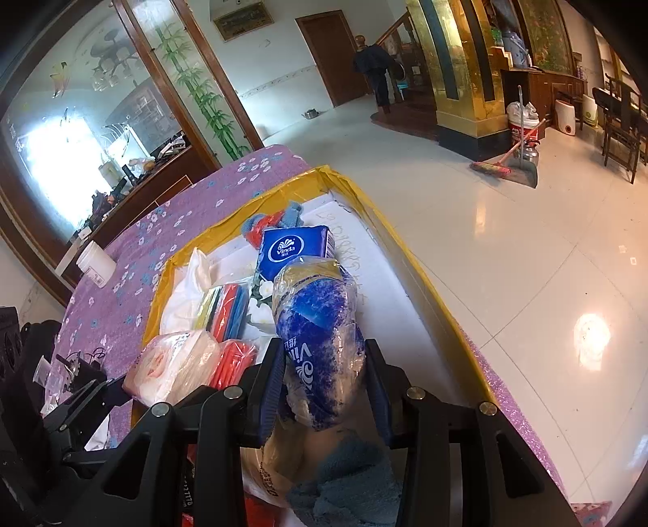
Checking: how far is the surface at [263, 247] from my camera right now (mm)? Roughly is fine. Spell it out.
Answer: one hundred eighty-three millimetres
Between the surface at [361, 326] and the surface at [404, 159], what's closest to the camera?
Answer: the surface at [361, 326]
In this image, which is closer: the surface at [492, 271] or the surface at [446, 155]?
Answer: the surface at [492, 271]
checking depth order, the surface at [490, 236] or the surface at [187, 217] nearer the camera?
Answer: the surface at [187, 217]
